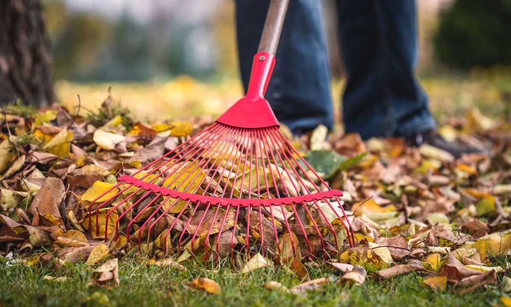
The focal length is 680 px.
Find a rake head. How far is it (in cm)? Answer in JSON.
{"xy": [231, 189], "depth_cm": 103.6}
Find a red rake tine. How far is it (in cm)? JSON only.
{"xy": [135, 173], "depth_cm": 102.5}
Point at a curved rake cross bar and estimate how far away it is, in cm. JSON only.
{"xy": [229, 200], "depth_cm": 99.6}
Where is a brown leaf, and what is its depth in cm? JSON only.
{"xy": [400, 269], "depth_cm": 94.1}
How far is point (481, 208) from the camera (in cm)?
119.9
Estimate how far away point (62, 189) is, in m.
1.042
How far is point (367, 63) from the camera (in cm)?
158.2
